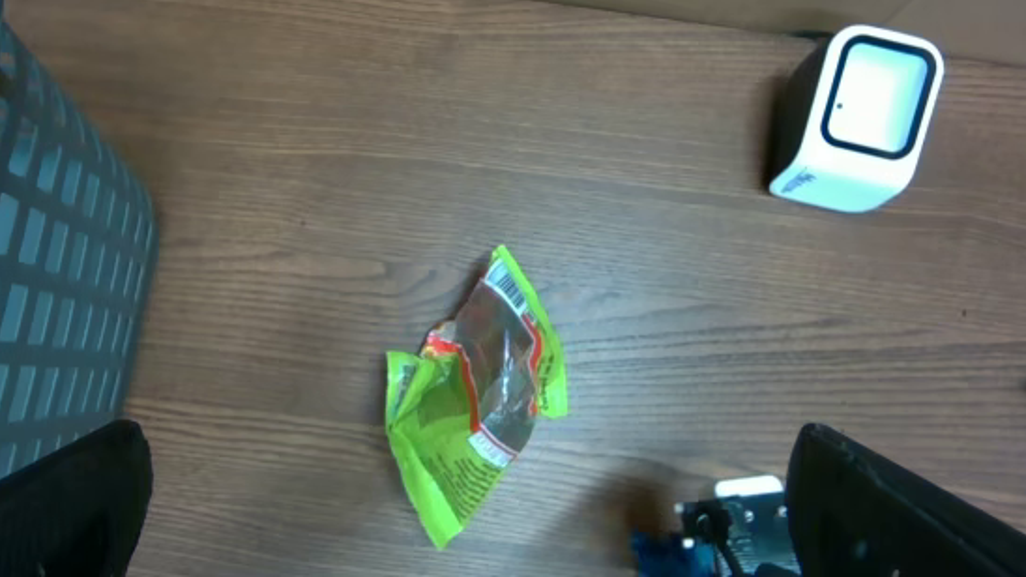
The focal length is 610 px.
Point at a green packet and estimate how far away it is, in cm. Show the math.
Location: (472, 388)
Edge pixels: (399, 466), (547, 323)
Size in pixels = sqrt((547 - 399)^2 + (466 - 323)^2) = 206 px
Physical size ≈ 14.3 cm
Distance from the camera = focal length * physical size / size in pixels = 610 * 14.3 / 206 = 42.3 cm
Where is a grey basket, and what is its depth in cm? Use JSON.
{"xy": [6, 218], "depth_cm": 27.4}
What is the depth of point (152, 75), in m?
0.513
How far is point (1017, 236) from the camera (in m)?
0.516
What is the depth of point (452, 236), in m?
0.491
